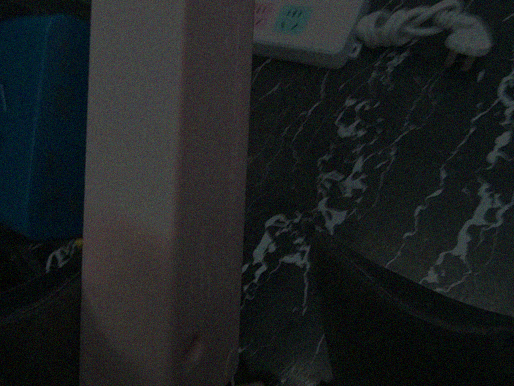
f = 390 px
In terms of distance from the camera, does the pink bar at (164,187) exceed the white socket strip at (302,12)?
No.
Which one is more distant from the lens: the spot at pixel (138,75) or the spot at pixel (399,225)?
The spot at pixel (399,225).
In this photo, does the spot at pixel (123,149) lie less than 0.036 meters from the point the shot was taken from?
No.
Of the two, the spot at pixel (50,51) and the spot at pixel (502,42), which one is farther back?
The spot at pixel (502,42).
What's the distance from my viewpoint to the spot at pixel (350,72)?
0.383 meters.
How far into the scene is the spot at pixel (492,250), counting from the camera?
0.303 meters.
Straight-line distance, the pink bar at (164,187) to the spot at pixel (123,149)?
0.013 meters.
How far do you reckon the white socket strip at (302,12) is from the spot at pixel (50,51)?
0.341 meters.
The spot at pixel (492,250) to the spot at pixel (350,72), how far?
0.198 meters.
